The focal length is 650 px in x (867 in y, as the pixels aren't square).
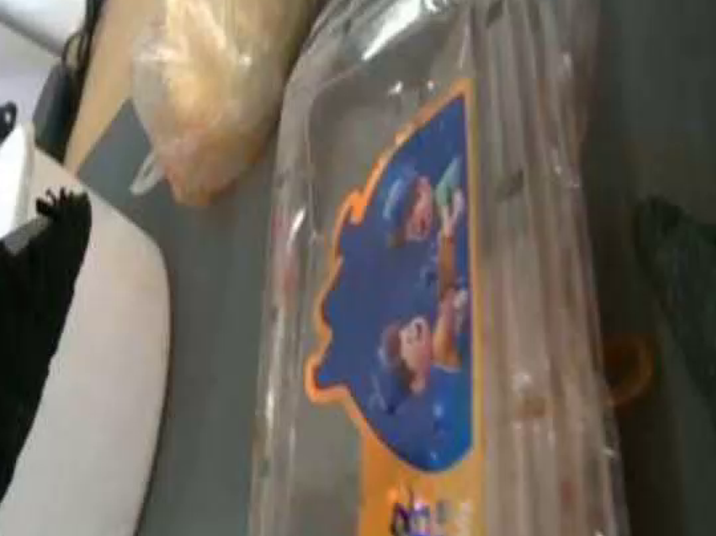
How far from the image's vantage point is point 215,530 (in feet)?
0.787

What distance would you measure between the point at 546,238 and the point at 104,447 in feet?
0.746

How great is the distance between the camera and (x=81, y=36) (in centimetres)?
74.1

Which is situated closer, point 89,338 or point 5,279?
point 5,279

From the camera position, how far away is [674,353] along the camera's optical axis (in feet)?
0.429

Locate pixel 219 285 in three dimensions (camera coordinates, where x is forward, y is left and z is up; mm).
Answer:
(290, 63, -6)

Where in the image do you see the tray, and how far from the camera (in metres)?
[409, 296], 0.146 metres

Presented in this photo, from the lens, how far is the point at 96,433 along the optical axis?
0.926 feet

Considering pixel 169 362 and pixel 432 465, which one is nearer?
pixel 432 465

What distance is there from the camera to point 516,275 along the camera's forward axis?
12.6 centimetres

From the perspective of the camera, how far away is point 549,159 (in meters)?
0.127

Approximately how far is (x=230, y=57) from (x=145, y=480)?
0.494ft

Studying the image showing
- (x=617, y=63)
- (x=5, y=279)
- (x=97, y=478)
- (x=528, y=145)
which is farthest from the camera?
(x=97, y=478)

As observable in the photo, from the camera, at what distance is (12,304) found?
8.8cm

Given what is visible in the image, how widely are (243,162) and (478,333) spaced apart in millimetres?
187

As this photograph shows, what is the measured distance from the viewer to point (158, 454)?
0.299m

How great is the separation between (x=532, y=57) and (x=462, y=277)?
0.121 ft

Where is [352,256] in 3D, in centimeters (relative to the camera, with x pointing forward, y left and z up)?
(16.6, 0.2, 0.2)
